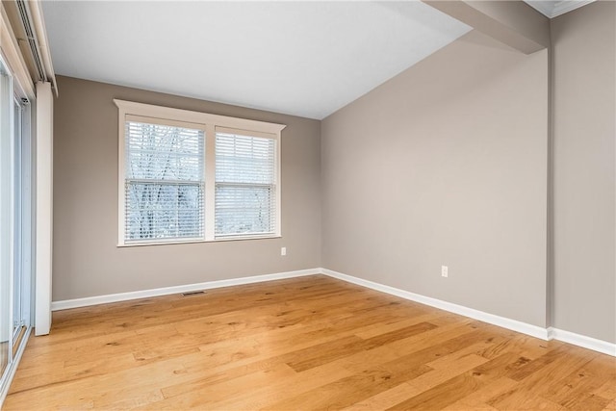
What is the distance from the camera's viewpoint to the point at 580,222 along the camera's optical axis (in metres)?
2.62

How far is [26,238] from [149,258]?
4.34 ft

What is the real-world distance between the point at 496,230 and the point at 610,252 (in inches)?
31.8

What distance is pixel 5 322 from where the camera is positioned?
219cm

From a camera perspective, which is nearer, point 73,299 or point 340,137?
point 73,299

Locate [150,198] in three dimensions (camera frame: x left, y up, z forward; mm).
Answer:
(1868, 80, 4023)

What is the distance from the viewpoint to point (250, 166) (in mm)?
4762

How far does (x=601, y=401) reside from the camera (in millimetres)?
1884

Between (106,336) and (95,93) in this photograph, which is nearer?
(106,336)

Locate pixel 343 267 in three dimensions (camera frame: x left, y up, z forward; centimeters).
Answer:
(-51, -90, 493)

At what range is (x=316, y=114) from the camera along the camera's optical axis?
16.9 ft

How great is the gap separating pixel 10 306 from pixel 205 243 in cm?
219

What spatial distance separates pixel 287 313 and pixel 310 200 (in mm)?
2199

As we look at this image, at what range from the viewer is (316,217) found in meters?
5.34

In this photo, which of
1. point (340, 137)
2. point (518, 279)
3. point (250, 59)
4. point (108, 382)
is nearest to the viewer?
point (108, 382)

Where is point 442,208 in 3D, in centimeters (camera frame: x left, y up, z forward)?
(-142, -3, 358)

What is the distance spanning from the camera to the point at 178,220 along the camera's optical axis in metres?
4.20

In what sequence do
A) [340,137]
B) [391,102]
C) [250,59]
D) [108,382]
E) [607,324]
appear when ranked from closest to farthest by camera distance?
[108,382] → [607,324] → [250,59] → [391,102] → [340,137]

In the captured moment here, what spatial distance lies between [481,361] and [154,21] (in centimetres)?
366

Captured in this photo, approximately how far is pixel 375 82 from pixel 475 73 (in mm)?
1275

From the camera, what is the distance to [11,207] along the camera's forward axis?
229 cm

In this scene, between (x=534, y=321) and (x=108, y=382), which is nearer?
(x=108, y=382)

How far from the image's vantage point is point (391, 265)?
4160 mm
